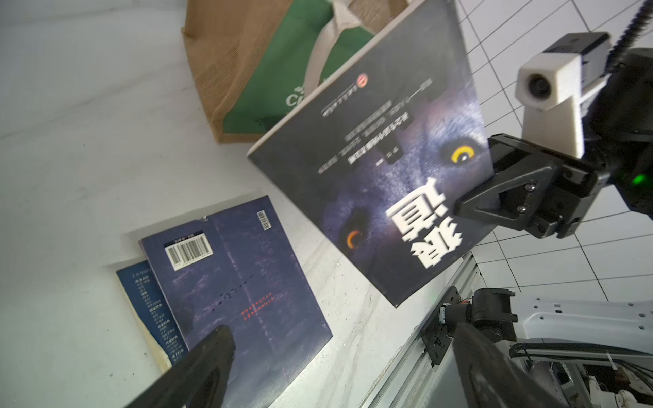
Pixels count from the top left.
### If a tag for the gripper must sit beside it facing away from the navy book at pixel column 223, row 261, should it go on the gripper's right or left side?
right

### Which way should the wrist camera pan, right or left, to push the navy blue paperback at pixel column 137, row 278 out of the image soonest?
right

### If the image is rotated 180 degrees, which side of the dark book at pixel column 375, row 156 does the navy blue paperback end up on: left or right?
right

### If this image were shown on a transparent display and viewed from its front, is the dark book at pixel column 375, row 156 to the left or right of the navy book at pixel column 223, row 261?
right

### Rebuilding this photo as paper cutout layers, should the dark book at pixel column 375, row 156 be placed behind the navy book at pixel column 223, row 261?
no

